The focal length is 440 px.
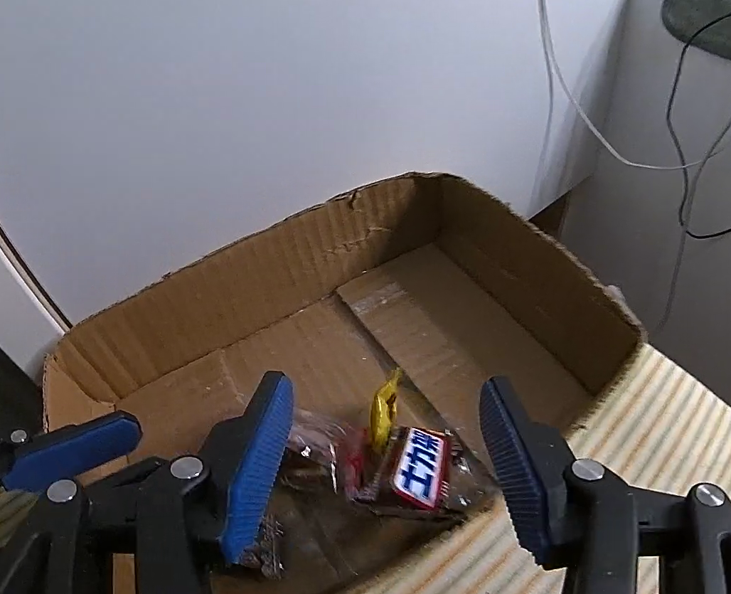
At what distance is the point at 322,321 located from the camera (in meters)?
0.263

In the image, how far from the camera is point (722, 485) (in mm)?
166

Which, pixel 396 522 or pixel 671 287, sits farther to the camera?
pixel 671 287

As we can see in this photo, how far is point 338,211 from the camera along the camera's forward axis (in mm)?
249

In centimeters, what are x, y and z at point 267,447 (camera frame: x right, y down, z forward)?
(-2.3, 3.5, 9.5)

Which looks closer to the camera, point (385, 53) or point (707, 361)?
point (385, 53)

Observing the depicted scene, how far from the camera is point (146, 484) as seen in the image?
7.1cm

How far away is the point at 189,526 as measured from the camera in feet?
0.211

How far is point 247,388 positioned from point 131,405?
7.4 centimetres

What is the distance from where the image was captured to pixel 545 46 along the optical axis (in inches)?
13.00

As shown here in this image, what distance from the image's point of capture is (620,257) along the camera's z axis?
1.876 ft

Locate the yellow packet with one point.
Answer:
(385, 404)

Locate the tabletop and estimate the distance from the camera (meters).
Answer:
(700,464), 0.177 meters

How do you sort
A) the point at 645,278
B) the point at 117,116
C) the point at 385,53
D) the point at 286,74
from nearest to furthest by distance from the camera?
1. the point at 117,116
2. the point at 286,74
3. the point at 385,53
4. the point at 645,278

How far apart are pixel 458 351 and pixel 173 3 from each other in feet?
0.765

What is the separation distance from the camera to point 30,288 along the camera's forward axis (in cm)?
18.6

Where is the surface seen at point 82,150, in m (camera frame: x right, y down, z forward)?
(-0.136, -0.067, 0.169)

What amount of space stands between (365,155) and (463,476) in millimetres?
212

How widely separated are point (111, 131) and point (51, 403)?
13.4 centimetres
